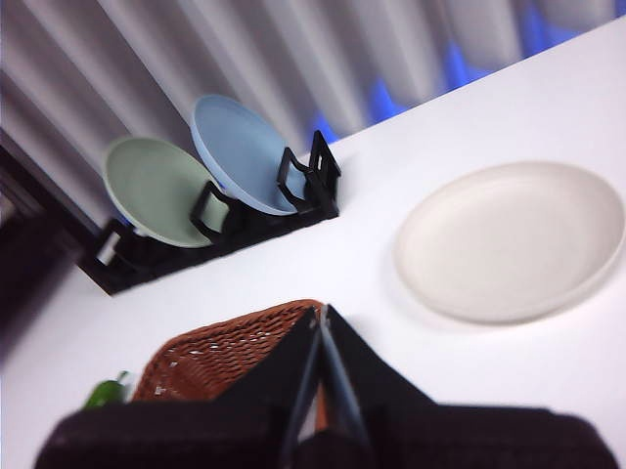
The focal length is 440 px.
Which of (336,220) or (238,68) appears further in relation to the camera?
(238,68)

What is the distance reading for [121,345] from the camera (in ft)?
1.975

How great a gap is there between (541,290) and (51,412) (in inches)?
23.04

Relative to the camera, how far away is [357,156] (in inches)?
28.04

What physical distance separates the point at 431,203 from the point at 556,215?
12.3 centimetres

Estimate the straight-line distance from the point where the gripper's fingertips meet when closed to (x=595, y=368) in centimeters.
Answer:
27.0

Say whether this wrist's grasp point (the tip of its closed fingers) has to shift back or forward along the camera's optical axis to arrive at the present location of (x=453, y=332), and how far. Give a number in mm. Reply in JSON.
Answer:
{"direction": "forward", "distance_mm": 249}

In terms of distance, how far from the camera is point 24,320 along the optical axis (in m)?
0.805

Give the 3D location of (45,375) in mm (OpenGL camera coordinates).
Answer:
(-393, -204, -632)

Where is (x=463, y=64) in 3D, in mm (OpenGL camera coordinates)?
(239, 283, -743)

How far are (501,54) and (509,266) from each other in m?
0.448

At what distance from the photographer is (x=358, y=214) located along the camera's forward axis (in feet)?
1.926

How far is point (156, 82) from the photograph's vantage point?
76.8 centimetres

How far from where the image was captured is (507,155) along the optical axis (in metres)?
0.537

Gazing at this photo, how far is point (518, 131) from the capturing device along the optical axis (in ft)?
1.850

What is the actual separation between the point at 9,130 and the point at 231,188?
1.801ft

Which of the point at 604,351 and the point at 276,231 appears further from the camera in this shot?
the point at 276,231

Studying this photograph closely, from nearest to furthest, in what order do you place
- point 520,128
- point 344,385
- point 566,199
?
point 344,385 < point 566,199 < point 520,128

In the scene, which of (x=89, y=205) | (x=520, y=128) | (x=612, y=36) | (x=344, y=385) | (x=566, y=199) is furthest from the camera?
(x=89, y=205)

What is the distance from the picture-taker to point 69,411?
1.781 feet

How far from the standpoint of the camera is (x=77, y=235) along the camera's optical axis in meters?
0.933

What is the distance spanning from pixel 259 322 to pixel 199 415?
1.149 feet

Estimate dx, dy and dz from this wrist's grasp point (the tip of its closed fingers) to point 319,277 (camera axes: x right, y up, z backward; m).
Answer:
(-0.002, -0.027, -0.392)

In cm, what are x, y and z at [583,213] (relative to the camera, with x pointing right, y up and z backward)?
(23.7, 1.8, -40.1)

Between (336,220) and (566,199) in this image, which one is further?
(336,220)

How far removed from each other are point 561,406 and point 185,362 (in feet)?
1.031

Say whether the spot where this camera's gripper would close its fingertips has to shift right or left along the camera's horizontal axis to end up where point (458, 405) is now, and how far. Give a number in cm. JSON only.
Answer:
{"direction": "right", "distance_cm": 1.8}
